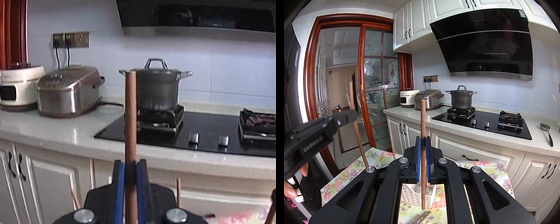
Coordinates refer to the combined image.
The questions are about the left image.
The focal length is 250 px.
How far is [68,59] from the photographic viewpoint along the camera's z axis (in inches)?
56.31

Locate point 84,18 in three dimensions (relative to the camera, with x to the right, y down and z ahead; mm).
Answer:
(-305, -536, 1336)

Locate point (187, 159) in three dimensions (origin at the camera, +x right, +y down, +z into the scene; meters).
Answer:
(0.144, 0.142, 0.715)

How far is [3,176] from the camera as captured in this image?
1044 mm

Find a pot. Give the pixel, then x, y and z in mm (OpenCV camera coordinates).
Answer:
(156, 88), at (69, -90, 934)

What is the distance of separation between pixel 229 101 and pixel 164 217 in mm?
1224

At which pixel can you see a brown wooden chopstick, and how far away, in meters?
(130,124), 0.145 meters

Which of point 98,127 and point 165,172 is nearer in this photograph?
point 165,172

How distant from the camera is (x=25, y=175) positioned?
98.3 centimetres

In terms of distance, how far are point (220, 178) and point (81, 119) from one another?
0.639m

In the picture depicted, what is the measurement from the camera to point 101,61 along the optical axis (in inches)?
53.88

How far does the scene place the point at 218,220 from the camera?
57.6 cm

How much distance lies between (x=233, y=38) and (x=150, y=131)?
1.936ft

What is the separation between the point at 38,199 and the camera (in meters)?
1.005

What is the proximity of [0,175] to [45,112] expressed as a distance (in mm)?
395

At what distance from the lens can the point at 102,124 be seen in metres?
1.022

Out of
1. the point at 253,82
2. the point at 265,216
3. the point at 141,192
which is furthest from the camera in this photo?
the point at 253,82

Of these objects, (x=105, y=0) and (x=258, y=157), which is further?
(x=105, y=0)

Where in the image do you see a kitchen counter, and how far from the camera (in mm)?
(59, 132), 933 mm

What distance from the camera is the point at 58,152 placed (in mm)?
883
